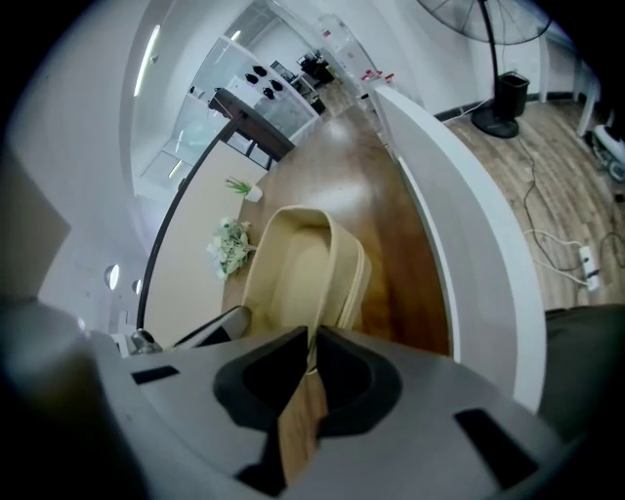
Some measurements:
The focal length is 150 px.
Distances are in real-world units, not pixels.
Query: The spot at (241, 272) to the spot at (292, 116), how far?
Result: Close to 327.9 cm.
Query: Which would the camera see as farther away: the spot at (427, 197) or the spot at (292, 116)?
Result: The spot at (292, 116) is the farther one.
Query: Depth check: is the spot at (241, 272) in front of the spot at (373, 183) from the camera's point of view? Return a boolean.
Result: False
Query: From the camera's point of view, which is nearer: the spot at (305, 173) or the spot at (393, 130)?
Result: The spot at (393, 130).
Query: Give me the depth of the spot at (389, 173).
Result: Depth: 19.3 cm.
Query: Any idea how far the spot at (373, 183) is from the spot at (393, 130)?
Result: Just about 8.3 cm.
